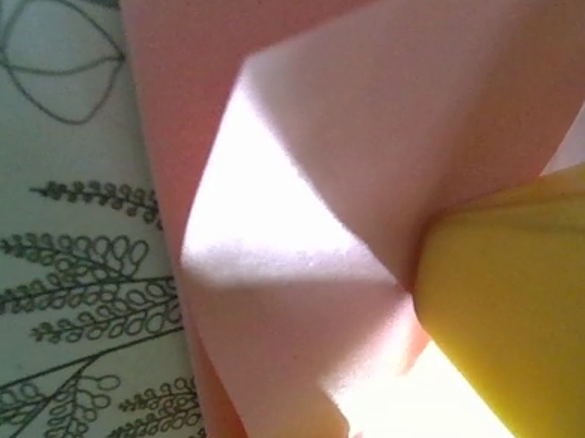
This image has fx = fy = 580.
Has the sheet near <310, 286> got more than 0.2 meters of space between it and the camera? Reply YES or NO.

NO

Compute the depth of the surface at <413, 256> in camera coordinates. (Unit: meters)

0.078 meters

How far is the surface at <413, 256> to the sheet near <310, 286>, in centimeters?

1.6 centimeters

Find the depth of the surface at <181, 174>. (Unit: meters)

0.058 meters

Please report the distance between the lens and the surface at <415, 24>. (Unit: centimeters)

6.6 centimeters

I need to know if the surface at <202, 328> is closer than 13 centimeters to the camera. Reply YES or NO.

YES

